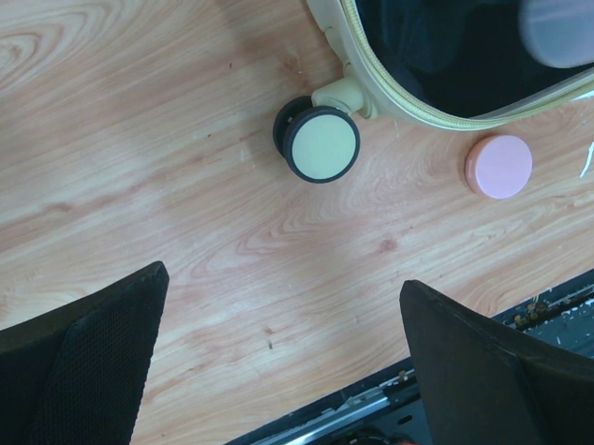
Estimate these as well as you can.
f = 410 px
* **L/R of the wheel at pixel x=314, y=131 w.r.t. gripper:** right
* **fingertip distance (the pink disc at pixel x=499, y=158) (millimeters):** 279
